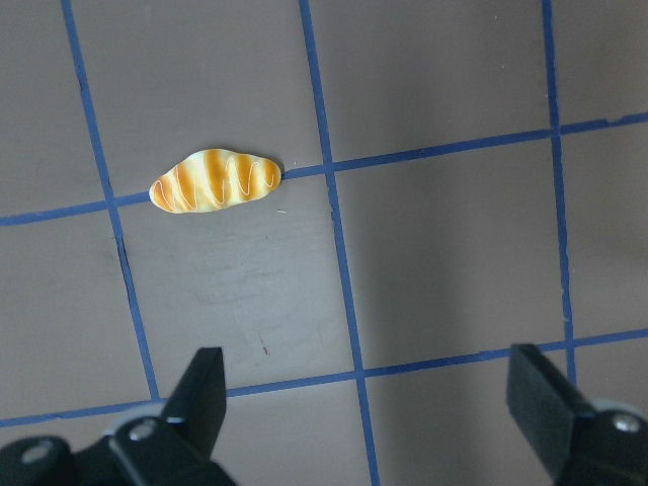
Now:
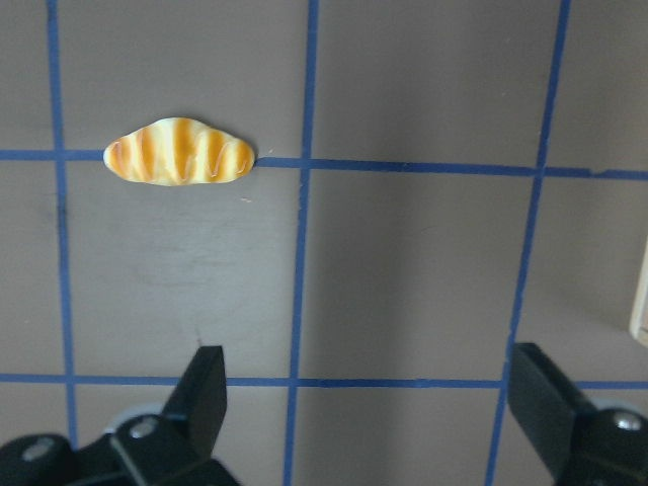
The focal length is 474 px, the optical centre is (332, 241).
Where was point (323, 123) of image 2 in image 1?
[338, 126]
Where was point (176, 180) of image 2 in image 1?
[216, 205]
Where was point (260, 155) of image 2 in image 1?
[286, 168]
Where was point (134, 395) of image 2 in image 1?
hidden
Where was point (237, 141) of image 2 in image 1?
[262, 159]
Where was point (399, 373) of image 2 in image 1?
[456, 349]
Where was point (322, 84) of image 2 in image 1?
[330, 91]
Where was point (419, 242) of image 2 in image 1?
[451, 220]
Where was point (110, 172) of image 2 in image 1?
[157, 209]
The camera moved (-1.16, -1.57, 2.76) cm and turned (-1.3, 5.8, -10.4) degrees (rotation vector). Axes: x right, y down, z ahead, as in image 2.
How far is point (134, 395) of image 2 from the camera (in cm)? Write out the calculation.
Same point in image 1: hidden, so can't triangulate
Depth ~ 51.5 cm
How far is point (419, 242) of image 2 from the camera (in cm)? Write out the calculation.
Same point in image 1: (451, 220)
Lens distortion: small
With the camera's turn undone = (451, 220) rotated by (1.3, -5.8, 10.4) degrees = (404, 227)
Shift in x = 404 - 419 = -15 px
Pixels from centre = 404 - 332 = 72 px
Depth = (focal length * move right - pixels from centre * move ahead) / shift = (474 * (-1.16) - 72 * 2.76) / (-15) = (-549.84 - 198.72) / (-15) = -748.56 / (-15) = 49.9 cm
